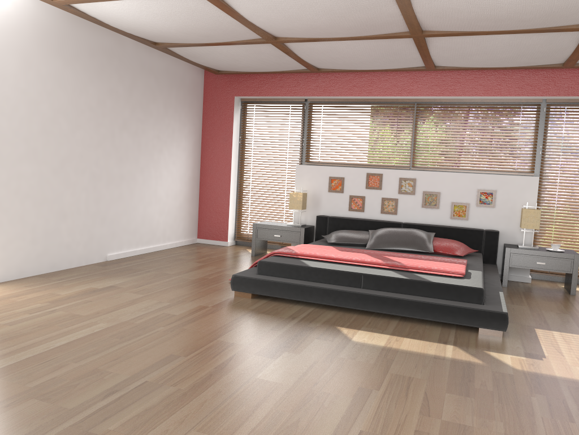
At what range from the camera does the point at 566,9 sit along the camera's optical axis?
3.55m

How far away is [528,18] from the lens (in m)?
3.75

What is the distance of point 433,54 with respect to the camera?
5.08 m

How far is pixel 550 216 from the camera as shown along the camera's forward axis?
589cm

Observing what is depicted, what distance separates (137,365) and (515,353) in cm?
235

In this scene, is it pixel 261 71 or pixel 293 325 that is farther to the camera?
pixel 261 71

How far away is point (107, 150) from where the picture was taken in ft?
17.8

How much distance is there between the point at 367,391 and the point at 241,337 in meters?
1.01

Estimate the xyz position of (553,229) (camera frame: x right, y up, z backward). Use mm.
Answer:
(3103, -136, -5887)

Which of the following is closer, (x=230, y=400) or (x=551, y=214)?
(x=230, y=400)

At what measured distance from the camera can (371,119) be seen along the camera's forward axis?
6.52 metres

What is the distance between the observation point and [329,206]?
6.49 m

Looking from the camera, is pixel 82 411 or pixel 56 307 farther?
pixel 56 307

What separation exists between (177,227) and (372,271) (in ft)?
11.4

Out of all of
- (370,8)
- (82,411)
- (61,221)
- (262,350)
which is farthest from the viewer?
(61,221)

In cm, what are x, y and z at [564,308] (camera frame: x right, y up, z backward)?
(250, -83, -456)

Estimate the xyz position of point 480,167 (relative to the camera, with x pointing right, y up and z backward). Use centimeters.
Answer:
(233, 61, -613)

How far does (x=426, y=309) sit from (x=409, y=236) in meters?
1.78

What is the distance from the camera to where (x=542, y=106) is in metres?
5.83

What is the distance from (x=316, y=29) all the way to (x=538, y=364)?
311cm

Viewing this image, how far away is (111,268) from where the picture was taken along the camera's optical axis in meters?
5.18

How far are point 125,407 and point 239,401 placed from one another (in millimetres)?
506

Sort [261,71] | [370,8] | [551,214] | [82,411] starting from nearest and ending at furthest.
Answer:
[82,411] → [370,8] → [551,214] → [261,71]
